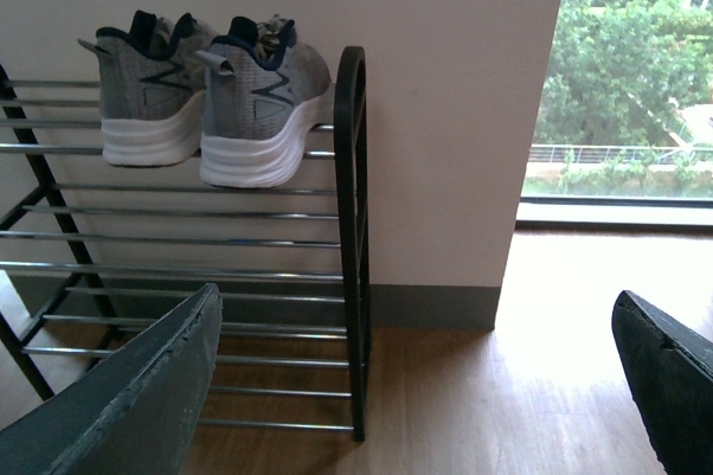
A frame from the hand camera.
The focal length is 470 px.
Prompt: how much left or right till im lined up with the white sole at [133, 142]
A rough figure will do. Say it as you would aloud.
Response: Two hundred twenty-seven millimetres to the left

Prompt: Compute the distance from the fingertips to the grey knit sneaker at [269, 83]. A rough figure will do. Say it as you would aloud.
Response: Three hundred thirty-five millimetres

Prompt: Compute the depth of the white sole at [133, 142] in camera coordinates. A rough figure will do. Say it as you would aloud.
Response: Four hundred fifteen millimetres

